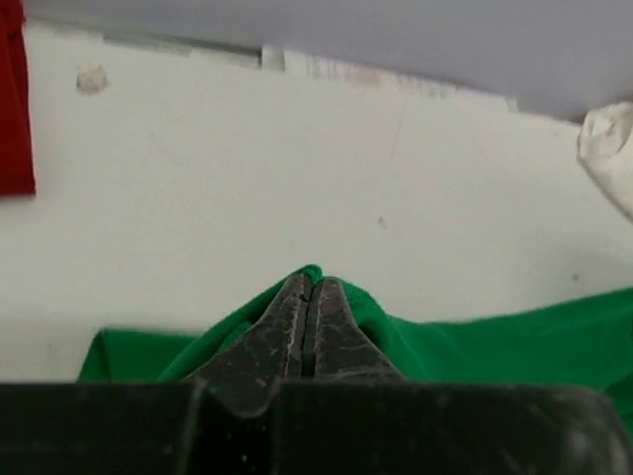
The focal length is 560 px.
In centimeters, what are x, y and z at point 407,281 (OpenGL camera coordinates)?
(7.5, -3.6, -46.1)

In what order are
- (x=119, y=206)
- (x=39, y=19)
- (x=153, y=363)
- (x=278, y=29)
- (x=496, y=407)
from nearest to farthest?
(x=496, y=407)
(x=153, y=363)
(x=119, y=206)
(x=39, y=19)
(x=278, y=29)

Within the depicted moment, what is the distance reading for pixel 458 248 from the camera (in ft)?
1.64

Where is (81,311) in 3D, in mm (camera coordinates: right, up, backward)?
(-148, -47, -359)

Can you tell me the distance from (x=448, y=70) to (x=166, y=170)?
362mm

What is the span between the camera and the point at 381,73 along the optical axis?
61.8cm

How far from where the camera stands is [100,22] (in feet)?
1.70

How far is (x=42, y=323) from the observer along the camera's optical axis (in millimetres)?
347

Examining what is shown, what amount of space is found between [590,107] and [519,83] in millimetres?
124

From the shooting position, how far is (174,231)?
41.2 cm

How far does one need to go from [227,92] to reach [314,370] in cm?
45.1

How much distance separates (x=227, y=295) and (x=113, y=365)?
3.55 inches

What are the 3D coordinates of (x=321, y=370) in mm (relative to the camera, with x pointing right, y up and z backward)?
(1, -20, -87)

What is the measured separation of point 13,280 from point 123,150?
0.13 meters

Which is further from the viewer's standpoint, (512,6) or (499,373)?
(512,6)

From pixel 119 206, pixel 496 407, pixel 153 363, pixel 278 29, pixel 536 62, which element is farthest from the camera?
pixel 536 62

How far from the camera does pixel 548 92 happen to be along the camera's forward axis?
0.68 metres

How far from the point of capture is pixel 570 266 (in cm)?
54.0

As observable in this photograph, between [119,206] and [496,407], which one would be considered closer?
[496,407]

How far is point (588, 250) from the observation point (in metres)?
0.56

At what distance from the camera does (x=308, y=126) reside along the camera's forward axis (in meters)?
0.52

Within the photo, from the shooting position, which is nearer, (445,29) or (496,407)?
(496,407)

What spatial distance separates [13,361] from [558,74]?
2.068ft
